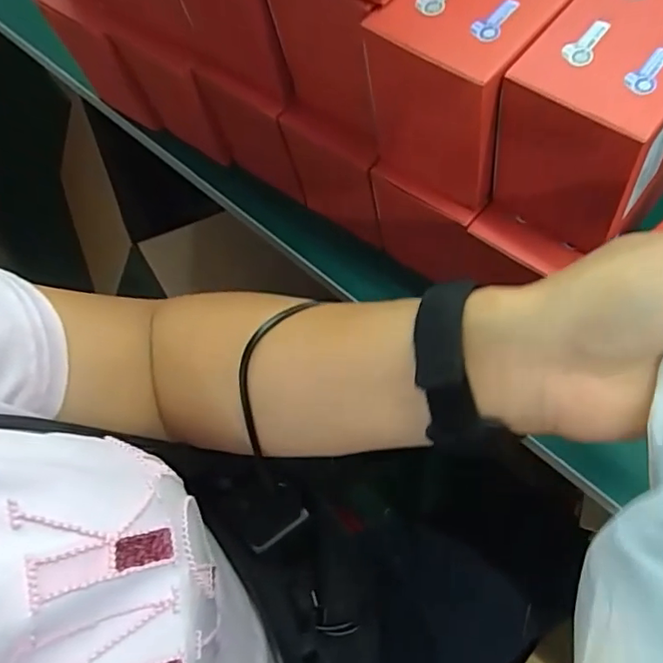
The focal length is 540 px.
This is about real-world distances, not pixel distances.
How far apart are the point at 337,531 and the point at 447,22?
14.36 inches

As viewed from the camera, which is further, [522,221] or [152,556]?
[522,221]

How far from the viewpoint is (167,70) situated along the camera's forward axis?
44.3 cm

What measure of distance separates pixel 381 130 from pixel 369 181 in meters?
0.032

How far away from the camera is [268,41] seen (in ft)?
1.234

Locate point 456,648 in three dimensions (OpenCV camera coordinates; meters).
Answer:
(0.109, 0.274, 0.418)

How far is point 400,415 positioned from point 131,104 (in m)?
0.408

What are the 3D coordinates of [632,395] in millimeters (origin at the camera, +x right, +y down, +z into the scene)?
(107, 23, 170)

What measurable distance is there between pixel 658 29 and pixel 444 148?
4.67 inches

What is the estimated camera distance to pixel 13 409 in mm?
250

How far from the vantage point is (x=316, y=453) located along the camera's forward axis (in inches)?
11.22

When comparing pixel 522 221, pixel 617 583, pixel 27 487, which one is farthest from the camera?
pixel 522 221

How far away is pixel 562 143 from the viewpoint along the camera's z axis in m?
0.256

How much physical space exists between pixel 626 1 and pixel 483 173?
104 millimetres

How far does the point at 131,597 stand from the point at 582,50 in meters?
0.304

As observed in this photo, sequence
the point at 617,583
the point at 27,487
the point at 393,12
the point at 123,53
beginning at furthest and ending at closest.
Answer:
the point at 123,53, the point at 393,12, the point at 27,487, the point at 617,583

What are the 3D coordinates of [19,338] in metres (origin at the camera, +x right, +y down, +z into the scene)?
(-0.122, 0.007, 0.259)

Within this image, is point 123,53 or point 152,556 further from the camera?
point 123,53

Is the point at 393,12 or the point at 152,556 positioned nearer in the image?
the point at 152,556

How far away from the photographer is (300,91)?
38.6 centimetres

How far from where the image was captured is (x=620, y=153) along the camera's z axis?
0.233 m

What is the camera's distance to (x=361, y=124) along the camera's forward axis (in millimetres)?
362

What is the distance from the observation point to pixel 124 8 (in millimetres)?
452
